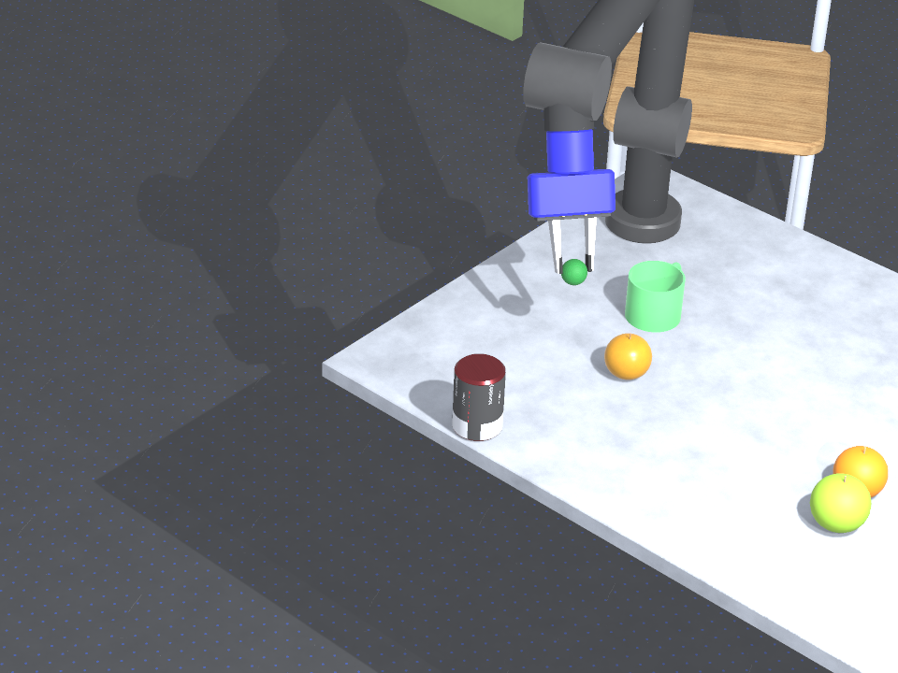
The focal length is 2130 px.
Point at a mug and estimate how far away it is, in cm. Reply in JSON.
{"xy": [655, 295], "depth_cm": 328.1}
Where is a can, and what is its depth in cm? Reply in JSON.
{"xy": [478, 397], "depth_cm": 303.9}
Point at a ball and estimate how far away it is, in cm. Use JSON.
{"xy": [574, 272], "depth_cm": 315.3}
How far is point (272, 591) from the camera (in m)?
3.772
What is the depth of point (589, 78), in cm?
306.8
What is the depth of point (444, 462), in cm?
407.4
